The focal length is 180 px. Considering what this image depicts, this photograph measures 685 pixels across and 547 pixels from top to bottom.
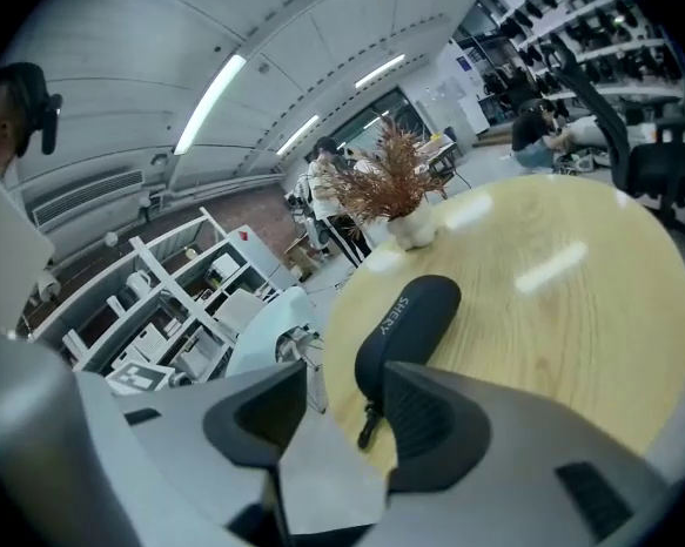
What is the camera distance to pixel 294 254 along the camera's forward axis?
3702 millimetres

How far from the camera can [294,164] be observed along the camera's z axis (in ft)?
14.279

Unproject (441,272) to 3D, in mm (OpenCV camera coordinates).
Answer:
(161, -1, 268)

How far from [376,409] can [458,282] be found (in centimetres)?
19.8

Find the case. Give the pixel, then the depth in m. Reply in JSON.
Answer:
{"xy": [409, 325], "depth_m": 0.169}

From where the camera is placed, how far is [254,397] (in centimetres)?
6.3

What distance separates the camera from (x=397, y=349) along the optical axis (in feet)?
0.524

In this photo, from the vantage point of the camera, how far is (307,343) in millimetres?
1725

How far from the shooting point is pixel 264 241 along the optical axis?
3502 millimetres

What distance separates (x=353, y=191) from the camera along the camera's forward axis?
31.4cm

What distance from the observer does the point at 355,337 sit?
290 mm

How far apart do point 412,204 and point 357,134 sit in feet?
15.768

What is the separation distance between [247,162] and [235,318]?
3.380m

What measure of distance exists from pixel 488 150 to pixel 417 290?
174.57 inches

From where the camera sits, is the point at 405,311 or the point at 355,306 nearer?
the point at 405,311

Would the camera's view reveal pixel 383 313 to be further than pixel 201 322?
No

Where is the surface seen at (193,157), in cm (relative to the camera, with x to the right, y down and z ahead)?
(-217.4, -168.7, 185.7)
